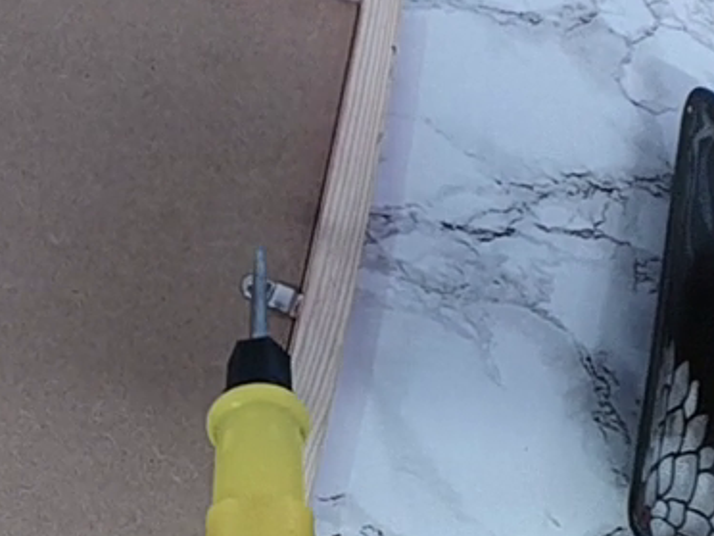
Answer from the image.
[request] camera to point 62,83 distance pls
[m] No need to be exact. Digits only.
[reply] 0.19
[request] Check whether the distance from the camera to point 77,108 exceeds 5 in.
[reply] yep
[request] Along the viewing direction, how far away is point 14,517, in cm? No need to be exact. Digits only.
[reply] 16
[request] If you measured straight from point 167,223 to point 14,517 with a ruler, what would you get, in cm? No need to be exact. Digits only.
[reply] 10
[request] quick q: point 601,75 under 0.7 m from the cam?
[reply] yep
